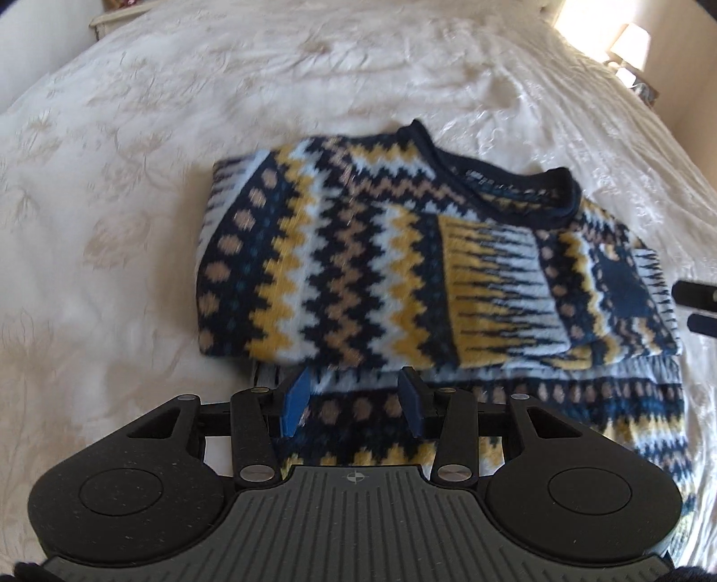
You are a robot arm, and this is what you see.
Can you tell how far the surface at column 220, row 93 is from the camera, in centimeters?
~27.0 cm.
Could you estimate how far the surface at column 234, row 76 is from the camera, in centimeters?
~29.1 cm.
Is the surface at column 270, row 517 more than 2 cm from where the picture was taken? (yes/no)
Yes.
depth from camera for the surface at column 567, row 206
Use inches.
~10.4 in.
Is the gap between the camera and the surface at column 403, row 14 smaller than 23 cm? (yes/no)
No.
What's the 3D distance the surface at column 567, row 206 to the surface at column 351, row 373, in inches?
~10.3 in.
